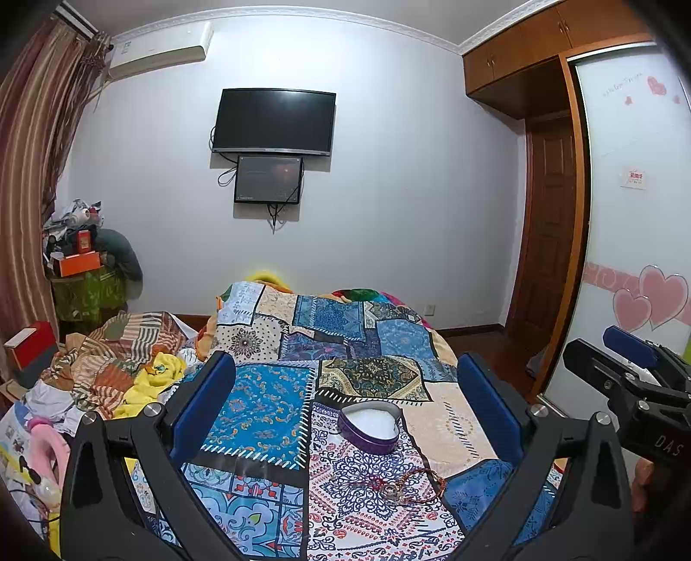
Which is further into the scene, the spot at [296, 140] or the spot at [302, 239]?
Answer: the spot at [302, 239]
Depth estimate for the spot at [513, 363], please. A rough figure will do.
Answer: around 1.6 meters
Would the spot at [347, 72] be more than 0.8 meters from the camera in this shot?
Answer: yes
From the camera, how far is the spot at [119, 305]? A rough figure will do.
Answer: around 1.3 meters
